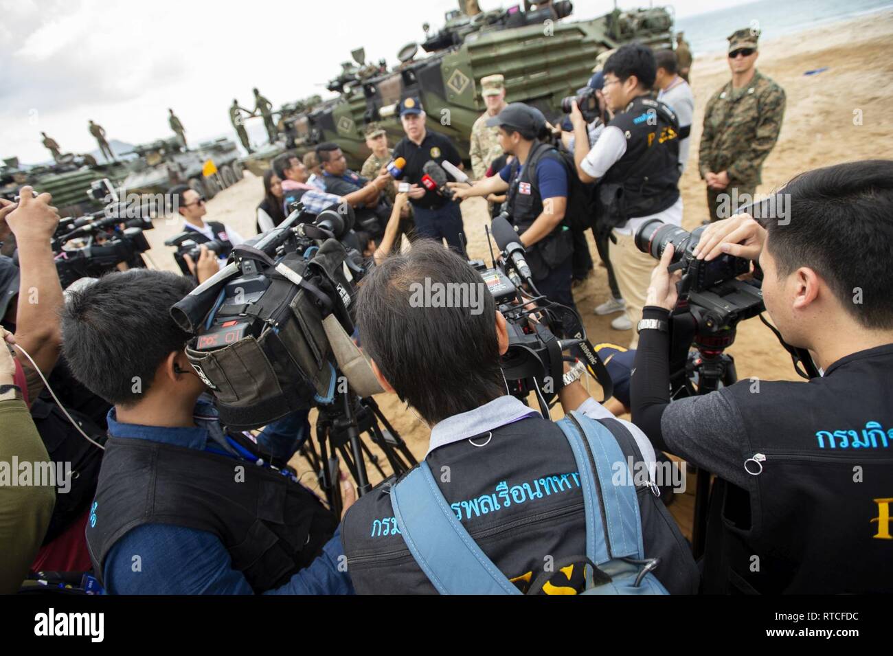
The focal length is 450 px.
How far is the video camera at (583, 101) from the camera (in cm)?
336.3
